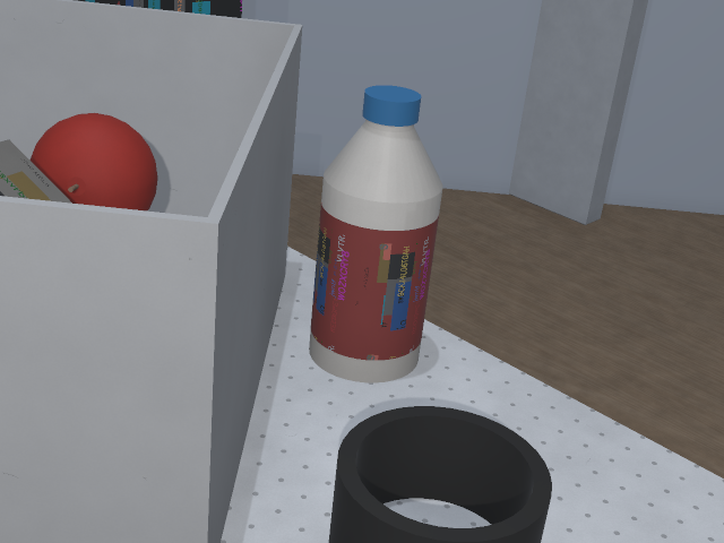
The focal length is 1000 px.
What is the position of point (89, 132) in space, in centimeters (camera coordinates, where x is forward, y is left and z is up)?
(52.6, 14.3, 7.3)

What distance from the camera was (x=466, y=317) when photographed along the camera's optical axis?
2.529 metres

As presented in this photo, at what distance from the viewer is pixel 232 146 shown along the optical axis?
2.069ft

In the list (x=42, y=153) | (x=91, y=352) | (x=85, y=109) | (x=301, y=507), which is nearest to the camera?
(x=91, y=352)

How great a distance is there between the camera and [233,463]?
0.460 metres

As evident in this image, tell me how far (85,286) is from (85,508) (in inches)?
3.83

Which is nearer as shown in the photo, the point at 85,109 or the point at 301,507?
the point at 301,507

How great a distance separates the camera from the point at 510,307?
2602 mm

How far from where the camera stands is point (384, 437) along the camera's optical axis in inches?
17.79

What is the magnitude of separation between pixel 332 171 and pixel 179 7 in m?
0.175

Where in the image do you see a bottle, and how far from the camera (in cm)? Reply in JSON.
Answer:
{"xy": [376, 244], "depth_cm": 52.7}

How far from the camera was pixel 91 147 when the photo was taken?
1.713 ft

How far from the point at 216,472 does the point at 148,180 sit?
7.98 inches

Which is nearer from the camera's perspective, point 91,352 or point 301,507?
point 91,352

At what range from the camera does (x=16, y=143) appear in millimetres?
635

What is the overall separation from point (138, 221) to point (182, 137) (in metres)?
0.308

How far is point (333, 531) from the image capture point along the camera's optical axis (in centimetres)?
42.6

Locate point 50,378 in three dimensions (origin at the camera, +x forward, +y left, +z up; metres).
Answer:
(0.360, 0.112, -0.039)
